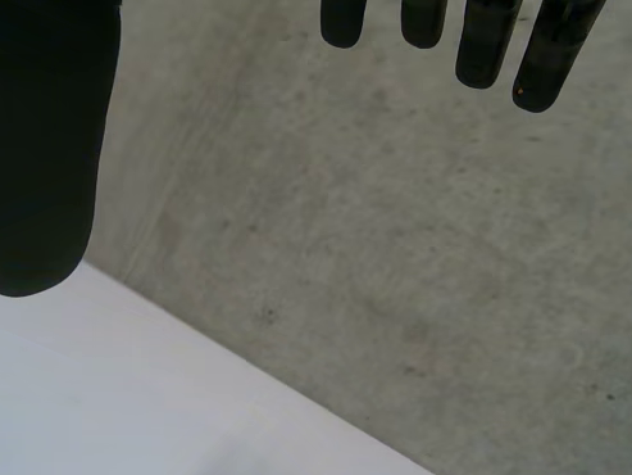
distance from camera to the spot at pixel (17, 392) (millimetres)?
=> 455
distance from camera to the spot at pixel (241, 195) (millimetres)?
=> 694
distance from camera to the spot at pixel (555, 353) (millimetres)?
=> 645
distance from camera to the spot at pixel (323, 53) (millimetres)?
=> 651
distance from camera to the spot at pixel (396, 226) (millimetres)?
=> 661
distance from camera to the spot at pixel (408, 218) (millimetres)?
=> 657
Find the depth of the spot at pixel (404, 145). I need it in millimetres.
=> 647
